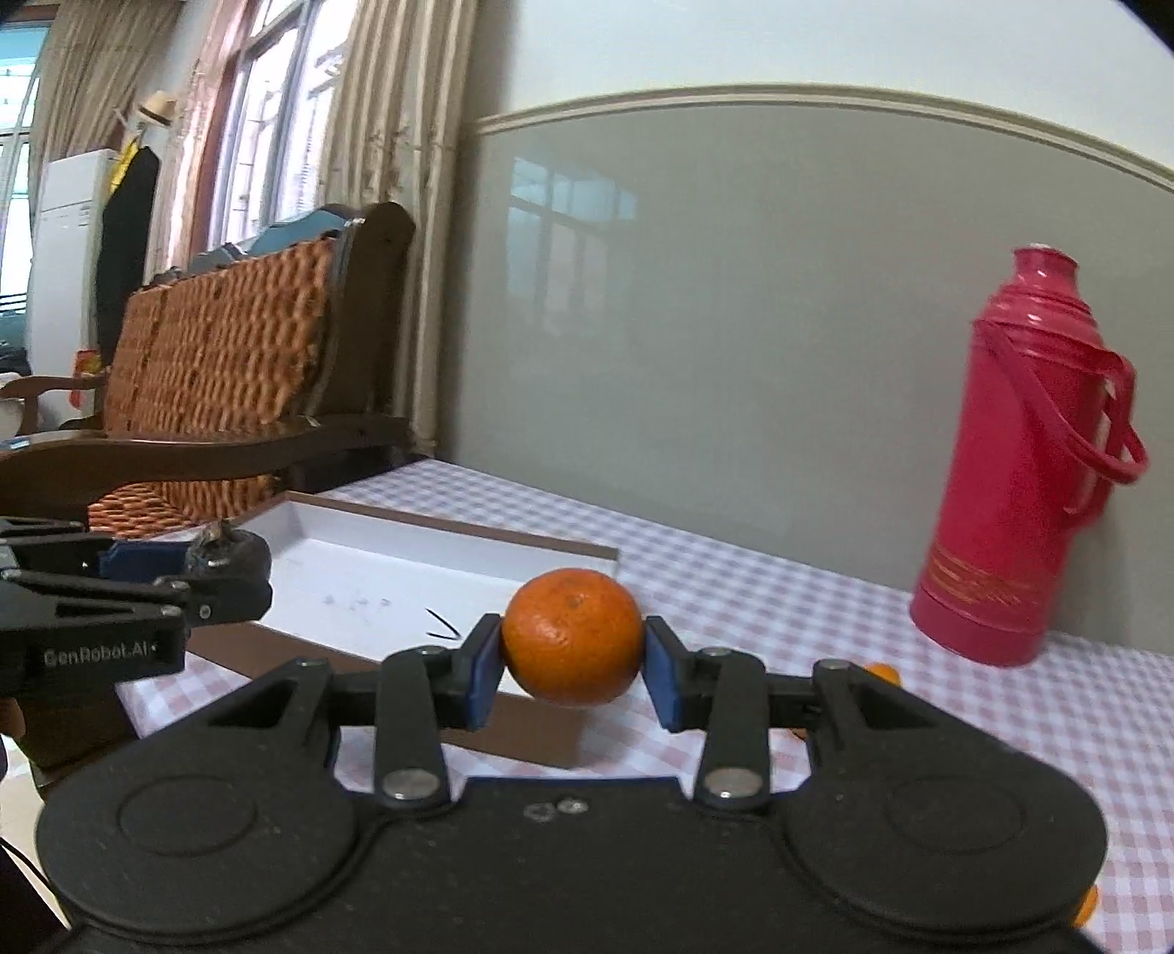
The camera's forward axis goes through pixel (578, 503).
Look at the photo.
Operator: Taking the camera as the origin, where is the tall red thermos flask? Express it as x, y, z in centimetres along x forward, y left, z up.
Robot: (37.0, -35.5, -8.4)
